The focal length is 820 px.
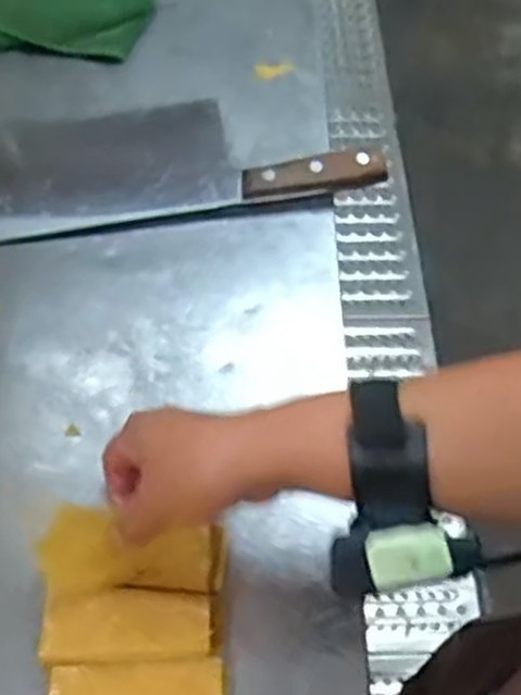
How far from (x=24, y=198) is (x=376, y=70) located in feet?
4.78

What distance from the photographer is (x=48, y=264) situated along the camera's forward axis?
60.3 centimetres

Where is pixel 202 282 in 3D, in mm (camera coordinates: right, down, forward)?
(-43, -49, 606)

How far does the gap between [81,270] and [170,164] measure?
0.11 metres

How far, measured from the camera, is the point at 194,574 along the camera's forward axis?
47.9cm

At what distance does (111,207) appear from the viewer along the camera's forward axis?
63.1 cm

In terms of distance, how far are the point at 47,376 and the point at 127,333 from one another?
0.06 m

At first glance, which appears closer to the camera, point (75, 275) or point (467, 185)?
point (75, 275)

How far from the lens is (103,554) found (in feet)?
1.57

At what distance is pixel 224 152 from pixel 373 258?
1.02 metres

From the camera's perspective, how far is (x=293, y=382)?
56.1cm

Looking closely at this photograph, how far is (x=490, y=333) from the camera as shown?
61.70 inches

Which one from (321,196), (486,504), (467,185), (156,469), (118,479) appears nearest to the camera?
(486,504)

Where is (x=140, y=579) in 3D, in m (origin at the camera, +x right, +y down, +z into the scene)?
(-0.069, 0.133, 0.482)

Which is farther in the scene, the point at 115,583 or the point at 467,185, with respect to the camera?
the point at 467,185

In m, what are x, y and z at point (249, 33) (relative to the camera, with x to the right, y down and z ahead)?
(-0.010, -0.286, 0.725)

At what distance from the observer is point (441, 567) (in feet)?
1.28

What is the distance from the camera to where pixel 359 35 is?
6.707ft

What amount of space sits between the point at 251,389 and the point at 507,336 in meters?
1.11

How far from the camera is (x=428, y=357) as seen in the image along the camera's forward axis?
151.6cm

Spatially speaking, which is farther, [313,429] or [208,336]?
[208,336]

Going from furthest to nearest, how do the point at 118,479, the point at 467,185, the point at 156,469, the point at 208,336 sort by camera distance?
the point at 467,185, the point at 208,336, the point at 118,479, the point at 156,469

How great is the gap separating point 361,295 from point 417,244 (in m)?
0.16
